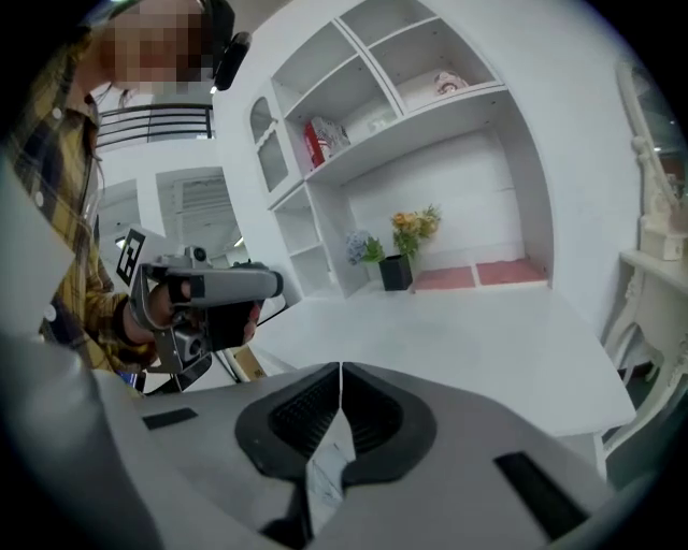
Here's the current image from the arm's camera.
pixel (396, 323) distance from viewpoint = 0.391 m.
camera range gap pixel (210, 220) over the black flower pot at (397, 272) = 2.216 m.
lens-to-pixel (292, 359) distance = 0.372 m.
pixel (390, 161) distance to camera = 0.562 m.
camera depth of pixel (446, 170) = 0.464 m.
